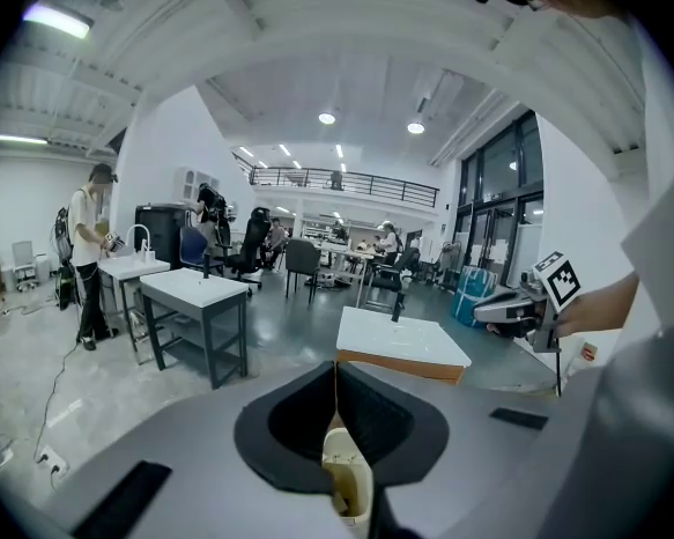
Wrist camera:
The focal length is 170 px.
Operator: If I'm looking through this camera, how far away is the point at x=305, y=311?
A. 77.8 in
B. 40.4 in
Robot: A.
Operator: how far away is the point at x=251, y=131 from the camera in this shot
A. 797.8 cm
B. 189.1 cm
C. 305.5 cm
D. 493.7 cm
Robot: D.
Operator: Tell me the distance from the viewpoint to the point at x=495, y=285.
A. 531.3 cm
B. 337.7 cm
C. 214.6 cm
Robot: C.
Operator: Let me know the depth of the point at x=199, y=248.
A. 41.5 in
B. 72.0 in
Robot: B.
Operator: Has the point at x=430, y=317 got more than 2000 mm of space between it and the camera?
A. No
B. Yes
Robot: B.
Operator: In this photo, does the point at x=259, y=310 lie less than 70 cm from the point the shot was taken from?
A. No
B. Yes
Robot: A.
